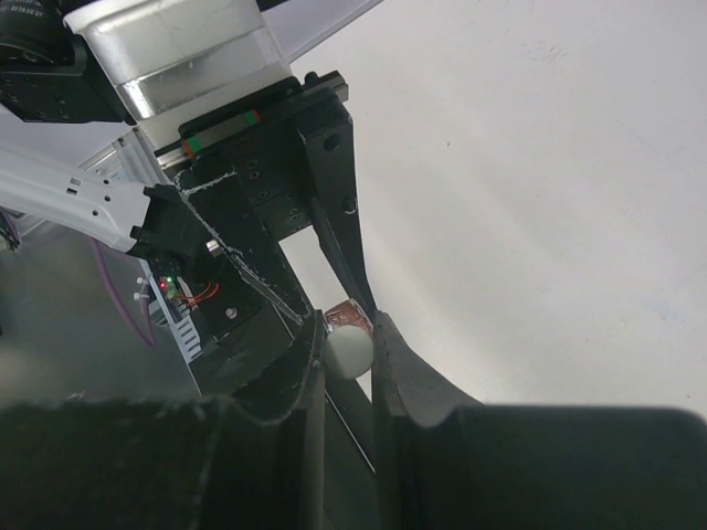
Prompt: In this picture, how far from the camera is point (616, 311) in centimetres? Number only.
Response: 45.3

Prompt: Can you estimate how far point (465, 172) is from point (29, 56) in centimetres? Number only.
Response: 45.4

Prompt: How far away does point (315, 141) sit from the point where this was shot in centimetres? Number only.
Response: 16.5

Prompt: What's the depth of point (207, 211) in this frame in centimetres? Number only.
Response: 16.2

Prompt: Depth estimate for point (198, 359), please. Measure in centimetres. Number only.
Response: 52.7

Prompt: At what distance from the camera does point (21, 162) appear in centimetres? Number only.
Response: 37.6

